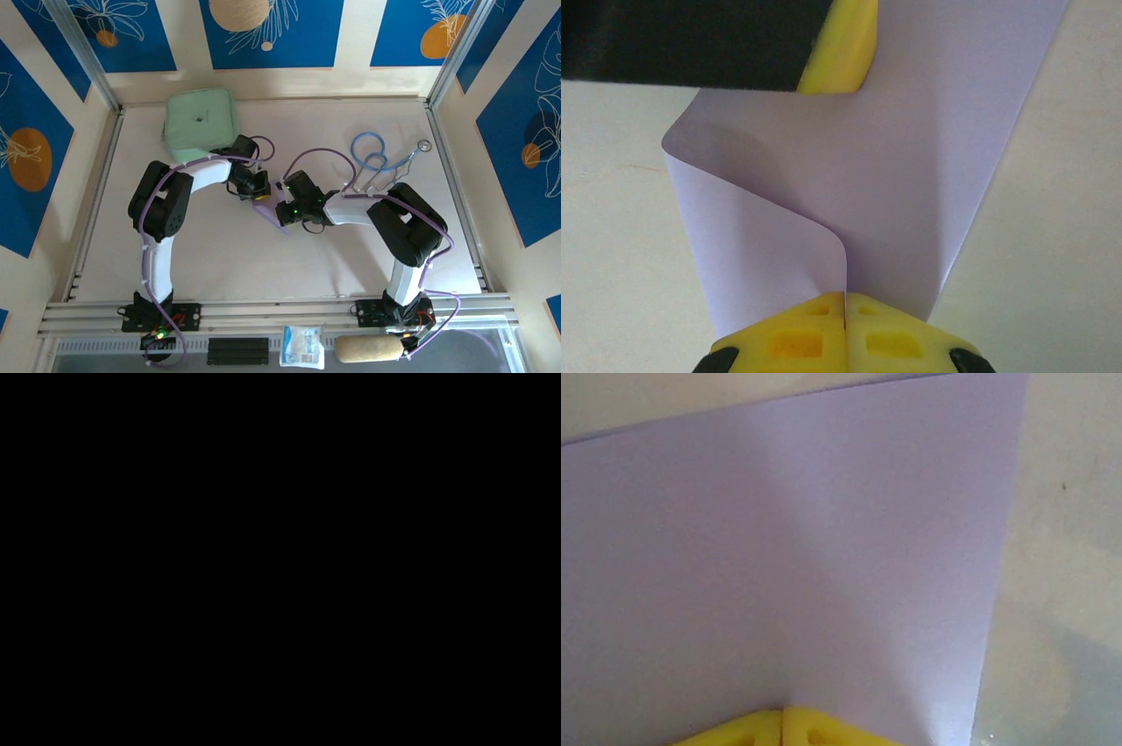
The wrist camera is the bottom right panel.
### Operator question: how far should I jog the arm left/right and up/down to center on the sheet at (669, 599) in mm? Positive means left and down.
(14, -31)

